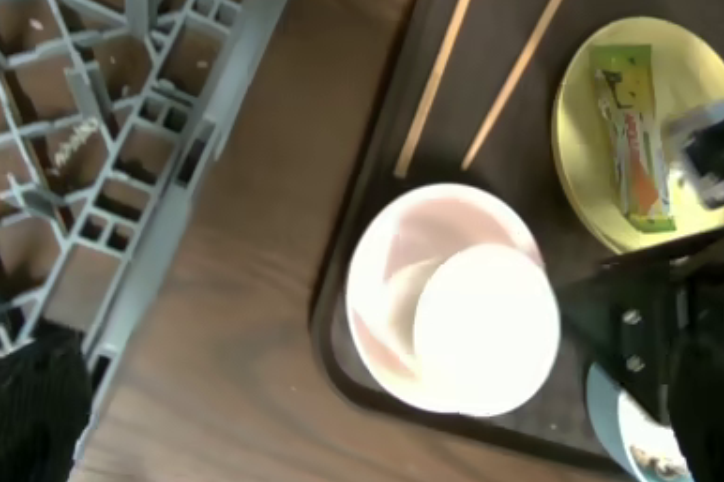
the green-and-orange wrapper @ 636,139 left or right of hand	right
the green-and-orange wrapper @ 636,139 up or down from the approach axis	down
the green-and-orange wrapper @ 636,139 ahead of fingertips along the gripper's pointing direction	31.6cm
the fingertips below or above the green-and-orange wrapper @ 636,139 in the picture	below
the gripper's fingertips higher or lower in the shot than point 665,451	higher
